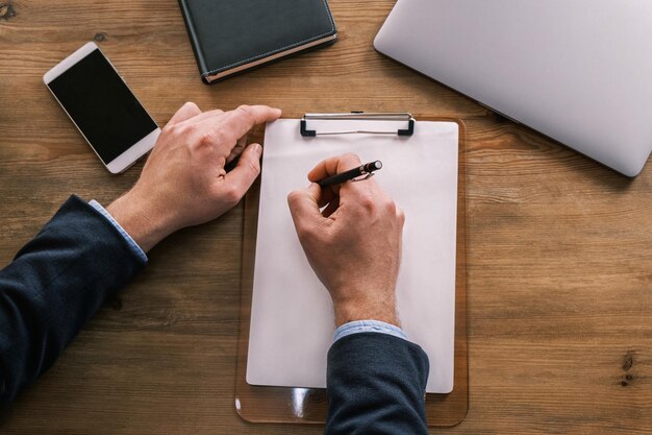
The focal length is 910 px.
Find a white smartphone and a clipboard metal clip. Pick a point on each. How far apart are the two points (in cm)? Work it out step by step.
White smartphone: pixel (102, 107), depth ≈ 99.3 cm
Clipboard metal clip: pixel (358, 118), depth ≈ 98.6 cm
Difference in the image plane ≈ 28.1 cm
Depth difference = 99.3 − 98.6 = 0.7 cm
Distance = √(difference in the image plane² + depth difference²) = √(28.1² + 0.7²) = 28.1 cm
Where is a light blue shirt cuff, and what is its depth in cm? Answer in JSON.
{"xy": [368, 329], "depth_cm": 87.8}
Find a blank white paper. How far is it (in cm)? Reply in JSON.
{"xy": [299, 288], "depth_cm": 95.6}
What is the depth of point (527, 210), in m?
0.964
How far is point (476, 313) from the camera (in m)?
0.947
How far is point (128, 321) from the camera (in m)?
0.966
